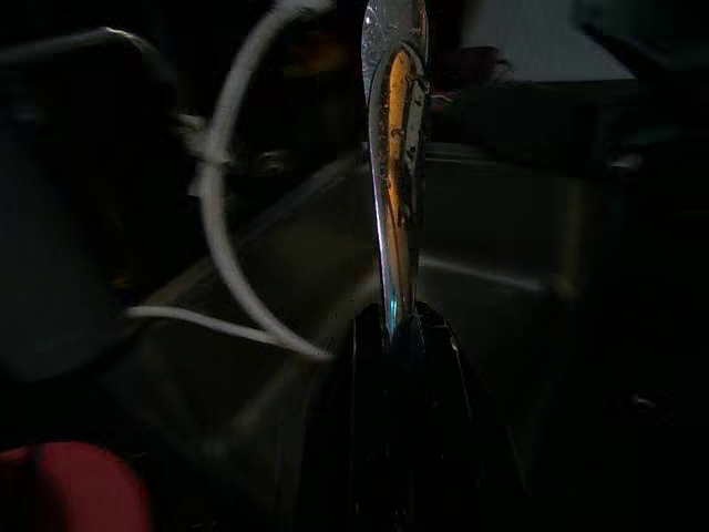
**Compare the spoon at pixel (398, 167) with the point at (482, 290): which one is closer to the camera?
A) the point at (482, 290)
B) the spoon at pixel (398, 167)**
B

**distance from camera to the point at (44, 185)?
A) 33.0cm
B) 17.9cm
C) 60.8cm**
A

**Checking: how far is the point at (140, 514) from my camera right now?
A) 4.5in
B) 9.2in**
B

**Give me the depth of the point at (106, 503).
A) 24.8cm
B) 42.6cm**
A

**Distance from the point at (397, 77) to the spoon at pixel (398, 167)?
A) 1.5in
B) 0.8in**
B

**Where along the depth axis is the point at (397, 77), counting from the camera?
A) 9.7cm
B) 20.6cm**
A

